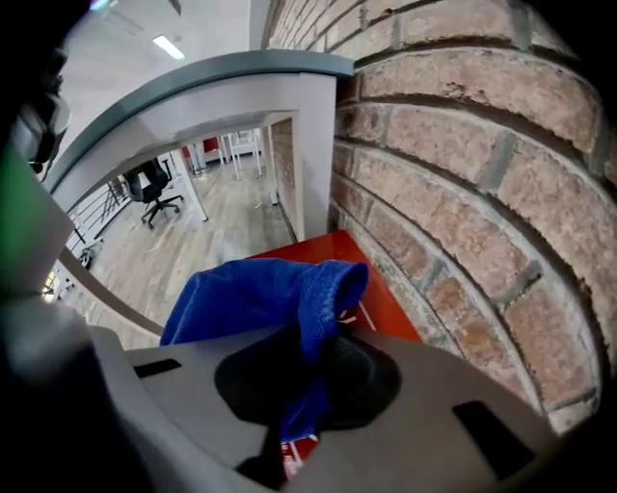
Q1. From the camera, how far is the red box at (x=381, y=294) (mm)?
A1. Roughly 121 mm

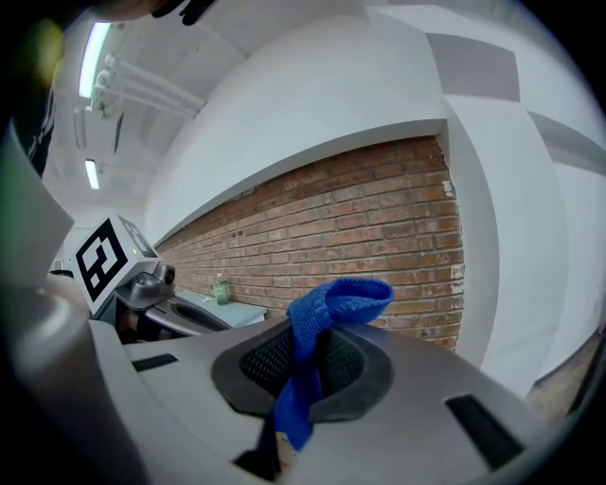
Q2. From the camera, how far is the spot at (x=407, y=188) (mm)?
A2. Roughly 459 mm

